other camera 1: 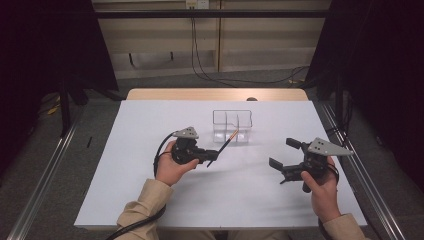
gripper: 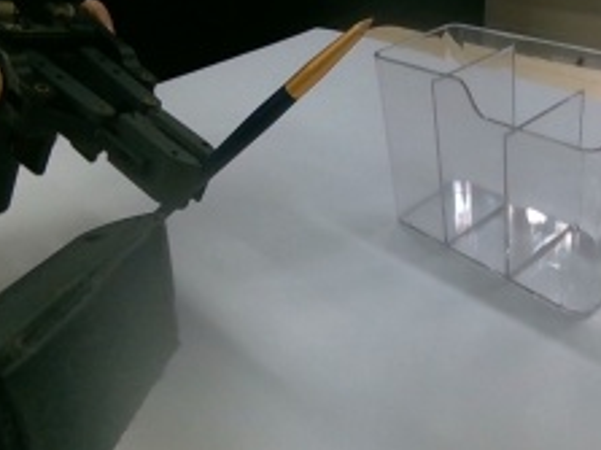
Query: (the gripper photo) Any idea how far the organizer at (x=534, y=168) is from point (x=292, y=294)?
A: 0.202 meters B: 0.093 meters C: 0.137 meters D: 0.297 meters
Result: C
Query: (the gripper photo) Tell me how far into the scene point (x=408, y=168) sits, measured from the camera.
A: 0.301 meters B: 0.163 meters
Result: A
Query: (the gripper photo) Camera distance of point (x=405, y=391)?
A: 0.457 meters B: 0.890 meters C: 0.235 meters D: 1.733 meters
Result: C
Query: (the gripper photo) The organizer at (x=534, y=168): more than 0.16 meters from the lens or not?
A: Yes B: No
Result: A
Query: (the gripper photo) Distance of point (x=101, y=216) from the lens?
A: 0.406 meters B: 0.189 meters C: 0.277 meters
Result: A
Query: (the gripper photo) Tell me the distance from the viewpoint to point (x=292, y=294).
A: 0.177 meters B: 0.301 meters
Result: B
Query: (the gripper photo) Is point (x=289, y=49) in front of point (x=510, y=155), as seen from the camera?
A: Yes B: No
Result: B
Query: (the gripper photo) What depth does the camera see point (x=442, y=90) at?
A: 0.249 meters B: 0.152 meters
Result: A
